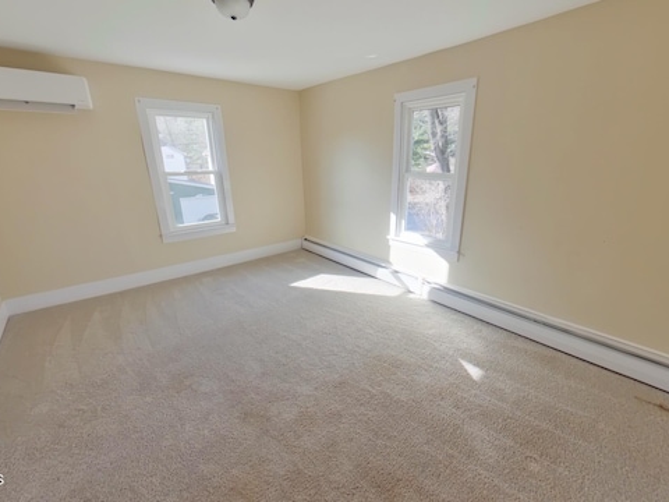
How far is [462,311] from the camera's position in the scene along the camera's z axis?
2.79m

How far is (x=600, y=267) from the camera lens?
1988 millimetres

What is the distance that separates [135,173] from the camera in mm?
3333

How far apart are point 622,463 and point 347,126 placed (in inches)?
139

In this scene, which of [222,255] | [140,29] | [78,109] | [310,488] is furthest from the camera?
[222,255]

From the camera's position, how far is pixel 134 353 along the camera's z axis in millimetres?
2379

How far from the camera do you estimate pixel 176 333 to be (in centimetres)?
262

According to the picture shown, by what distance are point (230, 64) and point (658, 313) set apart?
12.8ft

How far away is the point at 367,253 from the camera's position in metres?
3.78

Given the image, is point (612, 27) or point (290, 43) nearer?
point (612, 27)

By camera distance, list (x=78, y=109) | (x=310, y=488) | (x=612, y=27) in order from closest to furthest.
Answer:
1. (x=310, y=488)
2. (x=612, y=27)
3. (x=78, y=109)

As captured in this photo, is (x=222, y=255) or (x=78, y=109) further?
(x=222, y=255)

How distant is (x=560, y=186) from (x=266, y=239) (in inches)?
138

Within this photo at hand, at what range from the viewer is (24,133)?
277 cm

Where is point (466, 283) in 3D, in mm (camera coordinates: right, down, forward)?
(1203, 298, 2771)

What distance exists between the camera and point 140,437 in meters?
1.67

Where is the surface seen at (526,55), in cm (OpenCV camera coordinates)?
(133, -135, 209)

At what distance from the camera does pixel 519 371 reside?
2.03m

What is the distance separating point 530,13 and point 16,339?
4.43 metres

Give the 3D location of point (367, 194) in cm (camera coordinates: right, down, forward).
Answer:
(39, -66, 361)

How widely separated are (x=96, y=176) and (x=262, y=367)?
2566 mm

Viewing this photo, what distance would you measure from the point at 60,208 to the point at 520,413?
406 centimetres
